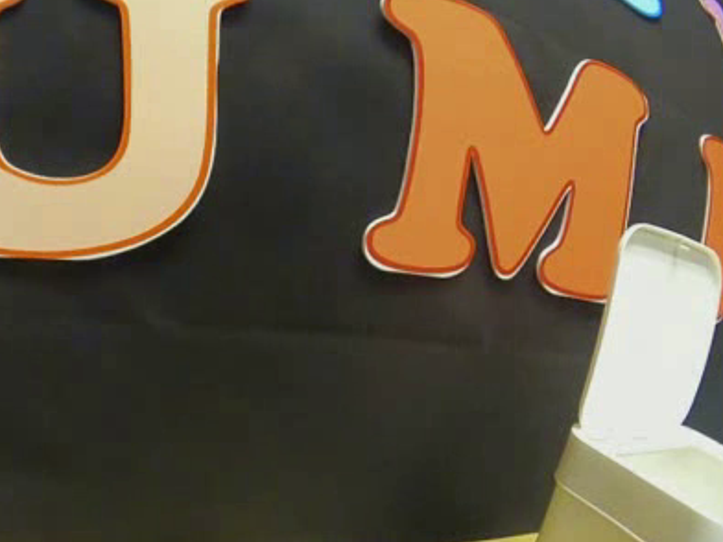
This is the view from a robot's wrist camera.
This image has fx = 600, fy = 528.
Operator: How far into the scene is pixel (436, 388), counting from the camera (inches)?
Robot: 25
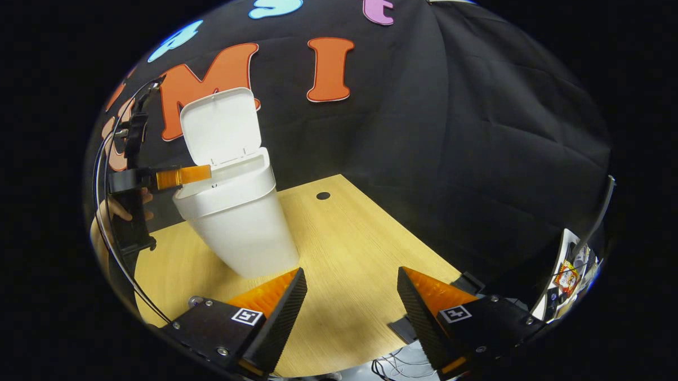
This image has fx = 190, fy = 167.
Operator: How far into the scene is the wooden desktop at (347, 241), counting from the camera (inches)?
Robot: 19
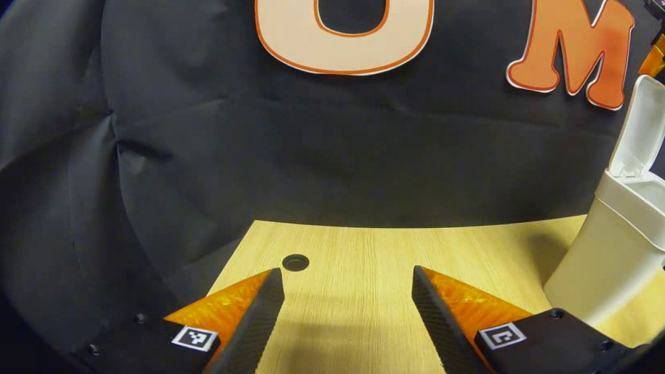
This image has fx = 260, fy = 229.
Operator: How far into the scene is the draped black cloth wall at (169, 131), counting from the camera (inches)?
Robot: 16
